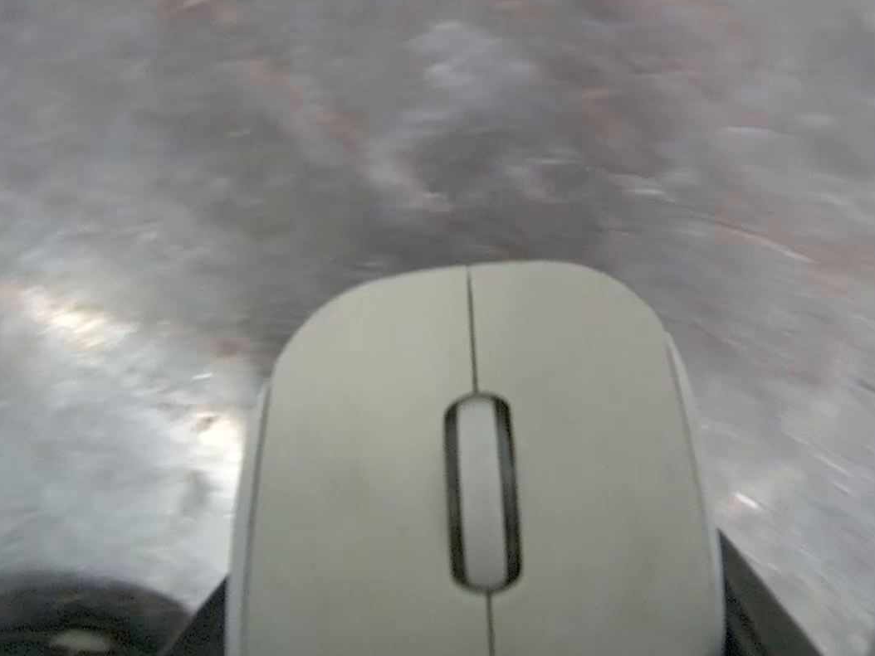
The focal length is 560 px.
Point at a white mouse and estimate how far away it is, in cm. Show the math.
Position in the image: (378, 598)
Opposite edges: (237, 512), (706, 512)
Apparent size = 706 - 237 = 469 px
True size ≈ 5.5 cm
Distance from the camera = focal length * true size / apparent size = 560 * 5.5 / 469 = 6.6 cm
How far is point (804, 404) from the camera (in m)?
0.157
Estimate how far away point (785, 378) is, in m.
0.154
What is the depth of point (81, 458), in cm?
11.4
